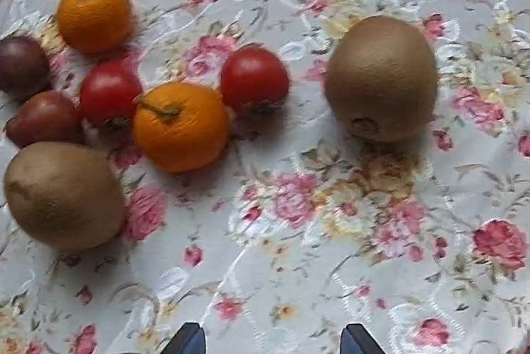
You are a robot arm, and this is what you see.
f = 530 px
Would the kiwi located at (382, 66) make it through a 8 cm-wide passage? Yes
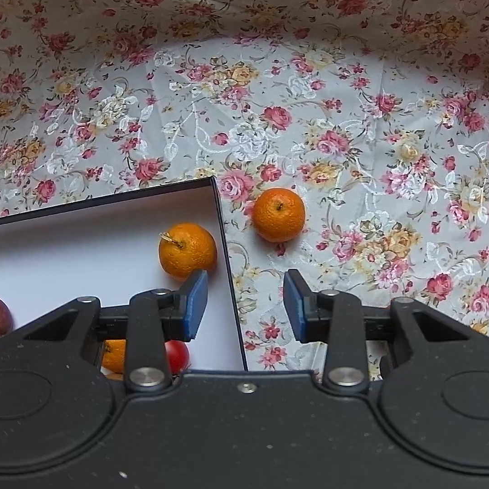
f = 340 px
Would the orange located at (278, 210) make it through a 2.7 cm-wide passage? No
